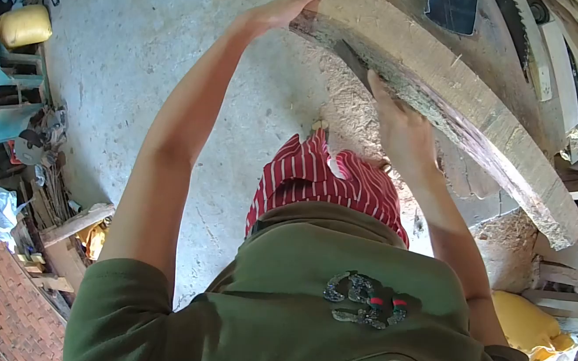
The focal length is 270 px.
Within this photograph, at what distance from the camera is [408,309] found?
0.586 feet

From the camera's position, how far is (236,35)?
11.89 inches

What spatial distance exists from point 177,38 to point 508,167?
1509mm

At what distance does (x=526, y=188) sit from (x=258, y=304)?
511 millimetres

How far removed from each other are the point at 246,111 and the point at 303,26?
0.961 metres

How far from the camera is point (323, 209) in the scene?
1.243 feet

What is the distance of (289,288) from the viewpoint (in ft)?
0.603

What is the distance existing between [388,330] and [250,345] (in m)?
0.095

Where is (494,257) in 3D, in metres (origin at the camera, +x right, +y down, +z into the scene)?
(1.282, 0.520, 1.286)

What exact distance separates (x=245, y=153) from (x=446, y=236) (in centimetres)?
111.5

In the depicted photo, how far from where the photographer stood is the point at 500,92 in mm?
364

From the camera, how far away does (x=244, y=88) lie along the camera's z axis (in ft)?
4.093

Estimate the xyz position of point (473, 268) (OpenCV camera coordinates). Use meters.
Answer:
(0.254, 0.128, 0.298)

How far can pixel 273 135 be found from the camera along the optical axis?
50.91 inches

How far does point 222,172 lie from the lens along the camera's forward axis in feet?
4.459

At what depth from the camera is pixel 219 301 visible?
0.551ft

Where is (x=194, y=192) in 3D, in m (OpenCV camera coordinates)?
(-0.534, 0.072, 1.459)

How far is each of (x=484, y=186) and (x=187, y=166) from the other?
0.501 m
